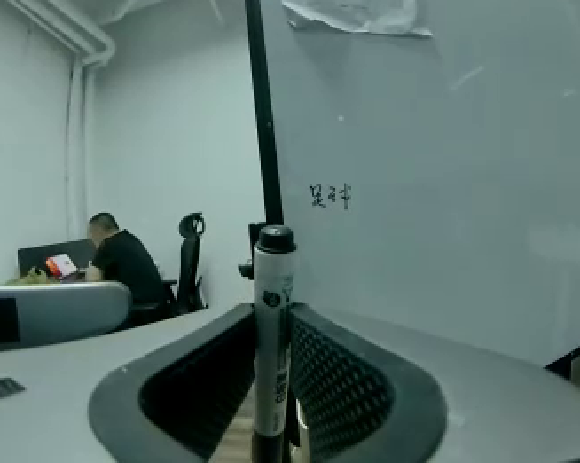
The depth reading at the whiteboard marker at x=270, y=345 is 11.3 centimeters.
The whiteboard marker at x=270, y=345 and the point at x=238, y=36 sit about 272.6 centimeters from each other.
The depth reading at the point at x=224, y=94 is 210.8 centimeters.
